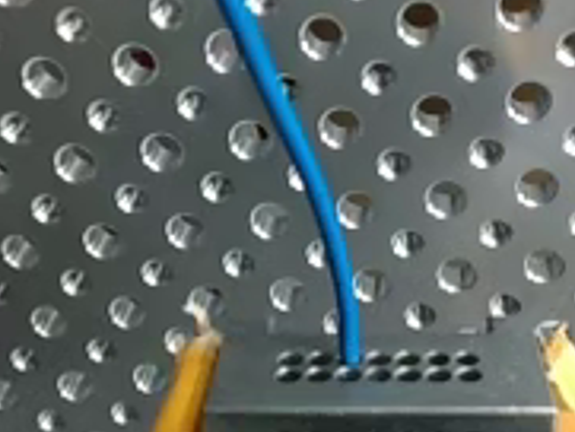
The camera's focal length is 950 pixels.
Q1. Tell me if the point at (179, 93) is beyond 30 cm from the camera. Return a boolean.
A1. False

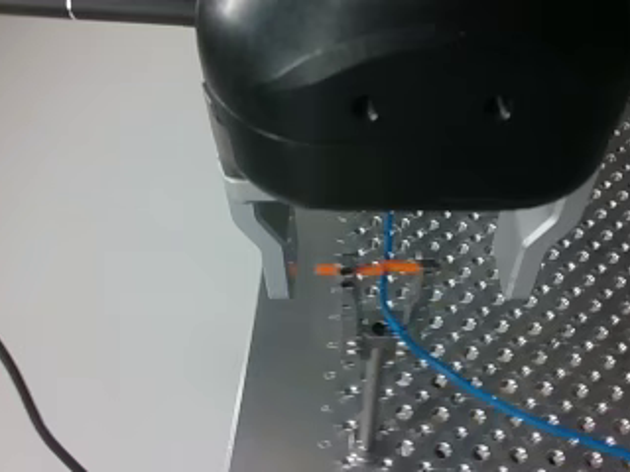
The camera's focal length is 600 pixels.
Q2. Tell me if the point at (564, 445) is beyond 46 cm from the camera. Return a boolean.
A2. False

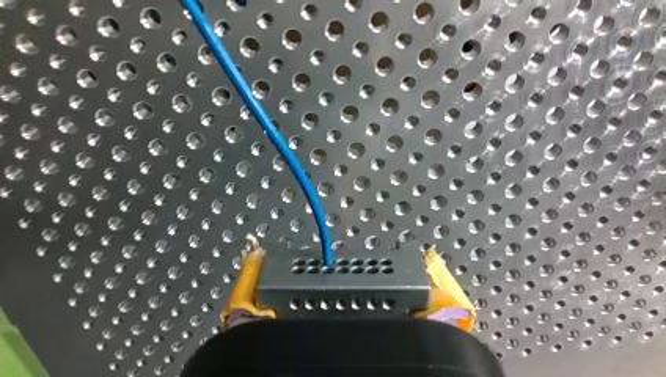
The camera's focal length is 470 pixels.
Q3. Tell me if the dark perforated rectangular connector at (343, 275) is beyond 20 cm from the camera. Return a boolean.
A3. False

